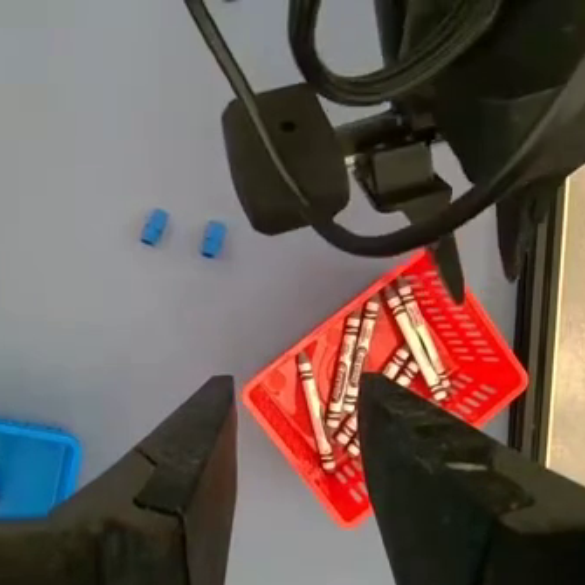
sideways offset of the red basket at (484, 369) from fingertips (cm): 15.3 right
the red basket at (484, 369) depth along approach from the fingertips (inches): 9.9
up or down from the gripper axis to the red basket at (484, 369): down
